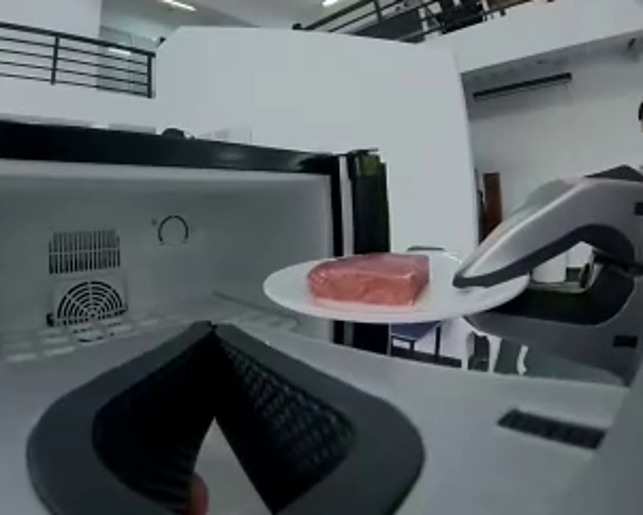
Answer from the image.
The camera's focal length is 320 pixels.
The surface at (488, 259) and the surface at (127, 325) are 1.2 feet apart.
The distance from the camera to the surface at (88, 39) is 9.1 feet.
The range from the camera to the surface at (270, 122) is 9.0 feet.
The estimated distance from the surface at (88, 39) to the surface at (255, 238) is 15.2 feet.
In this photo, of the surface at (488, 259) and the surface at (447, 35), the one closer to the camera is the surface at (488, 259).
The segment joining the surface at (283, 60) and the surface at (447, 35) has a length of 5.8 feet.
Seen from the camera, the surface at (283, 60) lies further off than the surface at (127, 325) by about 7.2 feet.
